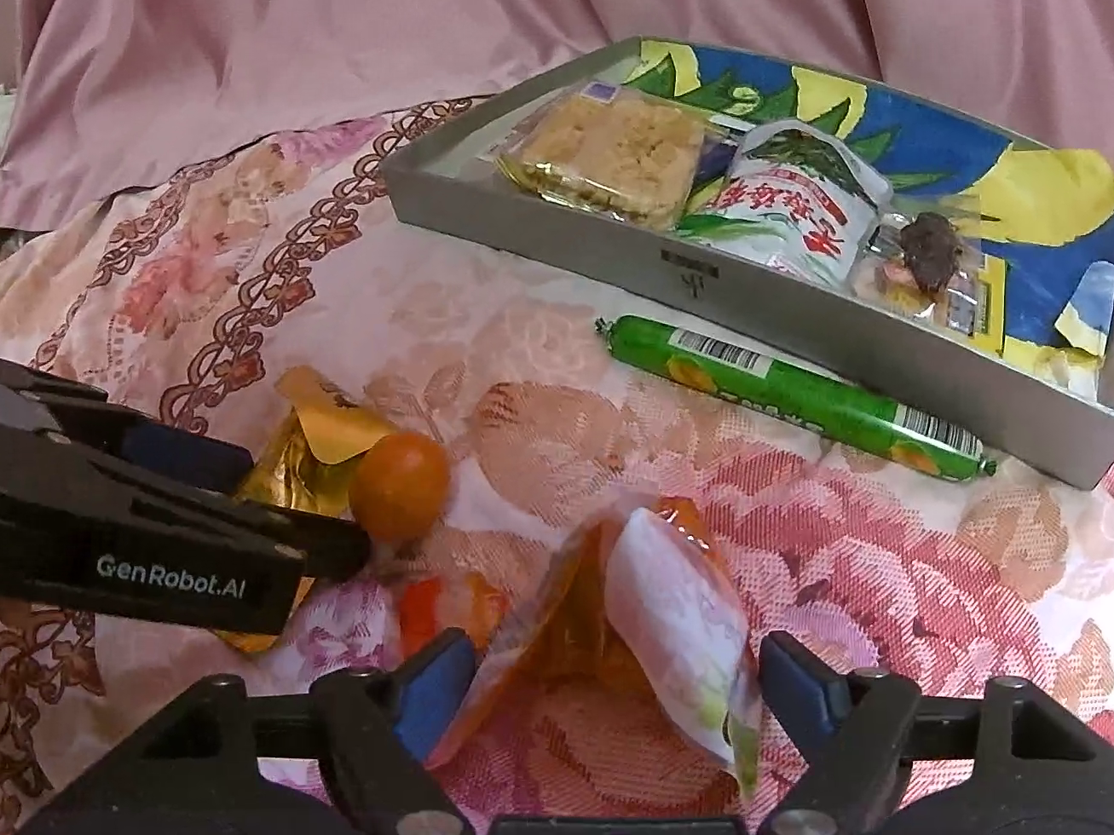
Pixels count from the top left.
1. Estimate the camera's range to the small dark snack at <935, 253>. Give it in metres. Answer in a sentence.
The camera sees the small dark snack at <935, 253> at a depth of 0.223 m.
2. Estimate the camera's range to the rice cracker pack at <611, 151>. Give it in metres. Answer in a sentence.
The camera sees the rice cracker pack at <611, 151> at a depth of 0.254 m.
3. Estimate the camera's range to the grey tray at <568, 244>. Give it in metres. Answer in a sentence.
The camera sees the grey tray at <568, 244> at a depth of 0.245 m.
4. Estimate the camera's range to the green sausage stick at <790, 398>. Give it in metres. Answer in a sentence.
The camera sees the green sausage stick at <790, 398> at a depth of 0.201 m.
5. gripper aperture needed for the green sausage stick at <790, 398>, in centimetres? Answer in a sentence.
The width across the green sausage stick at <790, 398> works out to 1.8 cm.
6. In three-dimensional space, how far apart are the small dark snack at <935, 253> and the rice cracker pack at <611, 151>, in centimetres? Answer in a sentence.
The real-world distance between the small dark snack at <935, 253> and the rice cracker pack at <611, 151> is approximately 14.6 cm.
